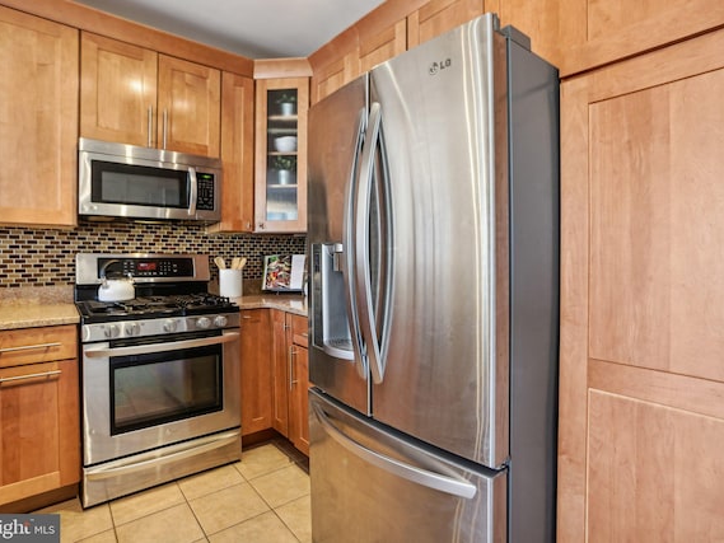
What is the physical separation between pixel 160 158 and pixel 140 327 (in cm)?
99

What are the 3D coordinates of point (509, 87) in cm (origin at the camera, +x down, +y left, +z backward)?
(-46, -37, -104)

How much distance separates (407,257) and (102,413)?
180 centimetres

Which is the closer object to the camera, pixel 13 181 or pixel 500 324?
pixel 500 324

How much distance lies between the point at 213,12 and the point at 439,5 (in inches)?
53.2

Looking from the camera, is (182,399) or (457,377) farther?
(182,399)

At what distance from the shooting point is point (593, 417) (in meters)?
1.11

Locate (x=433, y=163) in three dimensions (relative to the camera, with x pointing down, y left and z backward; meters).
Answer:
(-0.28, -0.19, -1.10)

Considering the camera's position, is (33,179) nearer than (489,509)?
No

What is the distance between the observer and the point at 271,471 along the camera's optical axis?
236 cm

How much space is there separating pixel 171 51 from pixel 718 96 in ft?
8.65

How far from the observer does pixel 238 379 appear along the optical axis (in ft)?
8.09

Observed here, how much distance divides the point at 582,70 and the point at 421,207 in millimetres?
568

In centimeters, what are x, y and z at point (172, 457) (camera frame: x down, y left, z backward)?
(98, 99, -226)

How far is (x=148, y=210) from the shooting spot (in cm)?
247

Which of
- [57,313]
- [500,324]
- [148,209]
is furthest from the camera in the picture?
[148,209]

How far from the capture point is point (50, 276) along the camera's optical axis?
8.04 ft

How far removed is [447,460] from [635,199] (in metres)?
0.82

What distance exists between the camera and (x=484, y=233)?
1007 millimetres

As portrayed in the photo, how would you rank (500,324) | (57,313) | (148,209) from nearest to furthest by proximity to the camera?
(500,324)
(57,313)
(148,209)

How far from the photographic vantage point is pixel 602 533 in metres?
1.09

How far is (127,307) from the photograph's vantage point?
2.27 meters

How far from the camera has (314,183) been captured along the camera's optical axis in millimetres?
1566
